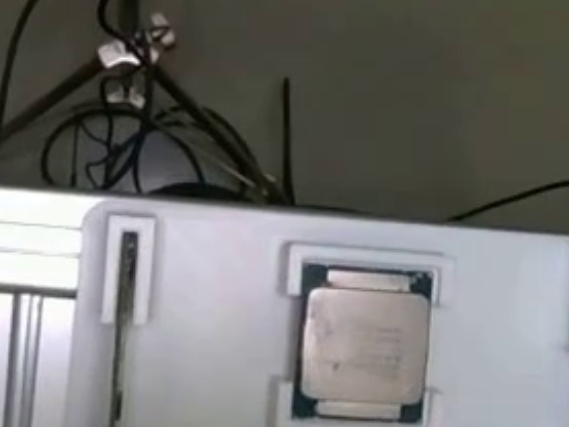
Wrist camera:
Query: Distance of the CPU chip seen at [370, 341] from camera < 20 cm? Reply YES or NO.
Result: NO
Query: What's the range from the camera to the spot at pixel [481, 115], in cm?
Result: Estimated at 123.4 cm.
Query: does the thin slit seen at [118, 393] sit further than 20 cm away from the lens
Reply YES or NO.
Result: YES
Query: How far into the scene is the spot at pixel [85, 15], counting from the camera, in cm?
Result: It's 112.5 cm away.
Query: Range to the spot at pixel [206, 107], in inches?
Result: Somewhere near 44.7 in.
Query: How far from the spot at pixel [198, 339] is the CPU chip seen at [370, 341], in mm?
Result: Close to 59 mm.
